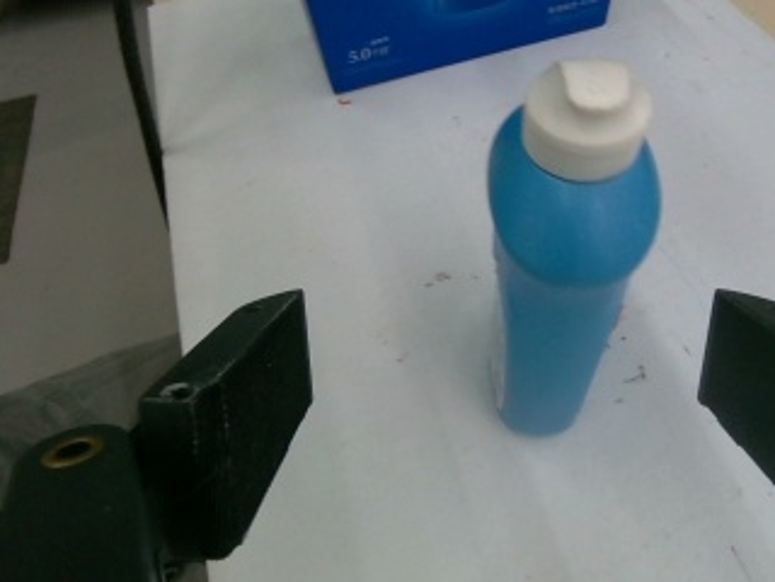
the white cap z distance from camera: 12.8 cm
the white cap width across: 3.1 cm
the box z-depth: 40.0 cm
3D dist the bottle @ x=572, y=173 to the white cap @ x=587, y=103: 1.9 cm
